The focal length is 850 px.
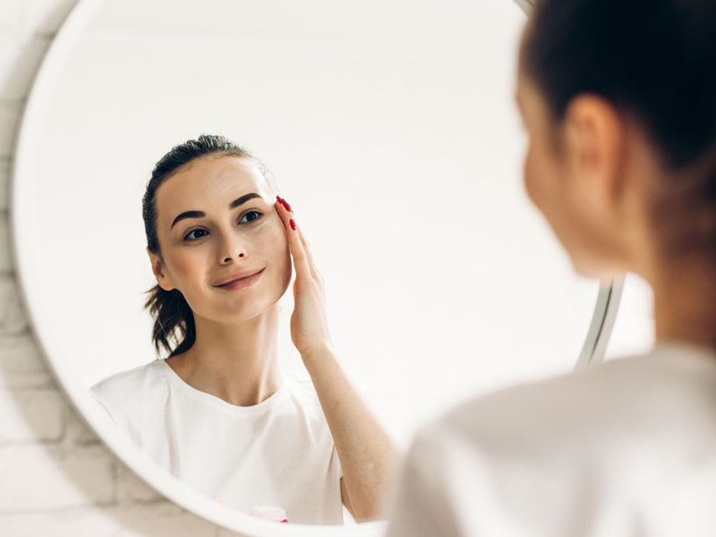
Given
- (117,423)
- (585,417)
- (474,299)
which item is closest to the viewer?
(585,417)

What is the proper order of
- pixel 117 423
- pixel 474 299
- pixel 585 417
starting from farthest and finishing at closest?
1. pixel 474 299
2. pixel 117 423
3. pixel 585 417

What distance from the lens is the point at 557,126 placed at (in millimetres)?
427

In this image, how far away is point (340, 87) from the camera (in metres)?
1.06

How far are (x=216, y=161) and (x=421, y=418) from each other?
41 centimetres

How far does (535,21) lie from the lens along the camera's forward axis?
447 mm

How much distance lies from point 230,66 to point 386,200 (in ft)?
0.83

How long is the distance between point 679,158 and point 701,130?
0.02 metres

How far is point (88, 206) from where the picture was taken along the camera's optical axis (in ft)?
3.03

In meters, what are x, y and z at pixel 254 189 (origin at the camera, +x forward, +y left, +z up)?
(0.98, 0.12, 0.09)

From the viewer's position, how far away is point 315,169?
1.03 m

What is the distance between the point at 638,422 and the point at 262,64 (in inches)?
30.4

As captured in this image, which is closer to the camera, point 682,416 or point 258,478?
point 682,416

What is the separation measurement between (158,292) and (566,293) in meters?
0.57

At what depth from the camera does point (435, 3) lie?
1.12 meters

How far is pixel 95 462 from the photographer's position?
913 mm

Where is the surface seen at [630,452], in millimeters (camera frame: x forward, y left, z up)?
(338, -110, -74)

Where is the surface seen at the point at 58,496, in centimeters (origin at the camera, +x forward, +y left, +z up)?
(90, 31, -24)

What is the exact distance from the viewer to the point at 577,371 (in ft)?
1.23

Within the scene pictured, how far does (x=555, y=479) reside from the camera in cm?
34

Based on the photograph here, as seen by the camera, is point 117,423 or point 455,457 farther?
point 117,423

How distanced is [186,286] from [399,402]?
0.31 metres

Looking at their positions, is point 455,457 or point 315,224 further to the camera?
point 315,224
